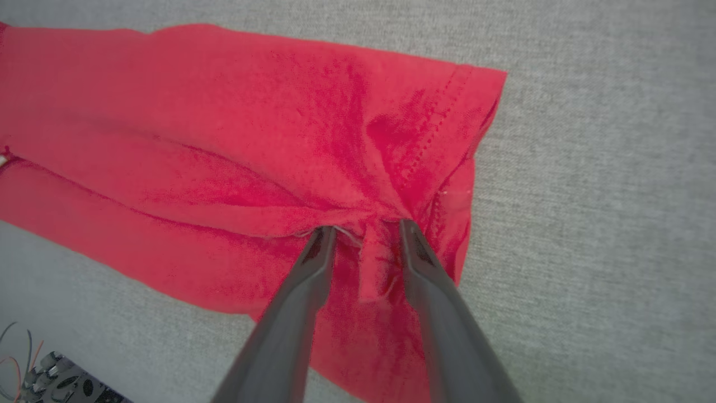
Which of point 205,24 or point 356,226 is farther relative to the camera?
point 205,24

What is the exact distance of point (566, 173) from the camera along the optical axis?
101 millimetres

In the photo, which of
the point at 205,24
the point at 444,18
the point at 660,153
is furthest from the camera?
the point at 205,24

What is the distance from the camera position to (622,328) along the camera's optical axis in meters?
0.092

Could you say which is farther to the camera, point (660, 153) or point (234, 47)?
point (234, 47)

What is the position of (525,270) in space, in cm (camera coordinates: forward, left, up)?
(10.1, -6.2, -2.6)

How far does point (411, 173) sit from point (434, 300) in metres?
0.050

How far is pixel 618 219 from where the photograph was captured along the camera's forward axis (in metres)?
0.095

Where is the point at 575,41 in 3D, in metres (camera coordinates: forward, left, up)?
(0.105, -0.087, 0.063)

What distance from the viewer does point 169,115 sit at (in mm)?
137

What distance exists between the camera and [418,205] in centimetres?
10.7

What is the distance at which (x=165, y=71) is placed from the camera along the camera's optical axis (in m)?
0.142

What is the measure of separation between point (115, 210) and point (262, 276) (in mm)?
105

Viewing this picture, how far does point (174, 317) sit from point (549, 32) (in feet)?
0.714

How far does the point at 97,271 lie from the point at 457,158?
208mm

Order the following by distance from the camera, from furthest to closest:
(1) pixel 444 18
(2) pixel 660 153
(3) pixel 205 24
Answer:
(3) pixel 205 24 > (1) pixel 444 18 > (2) pixel 660 153

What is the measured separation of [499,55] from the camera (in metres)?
0.111

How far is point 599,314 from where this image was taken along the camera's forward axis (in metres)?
0.094

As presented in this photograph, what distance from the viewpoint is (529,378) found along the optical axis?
9.7 centimetres

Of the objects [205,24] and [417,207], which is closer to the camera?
[417,207]

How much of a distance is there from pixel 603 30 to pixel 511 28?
3.5cm

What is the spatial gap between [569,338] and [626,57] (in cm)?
10.8

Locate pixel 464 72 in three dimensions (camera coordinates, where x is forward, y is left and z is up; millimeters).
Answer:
(103, -41, 49)
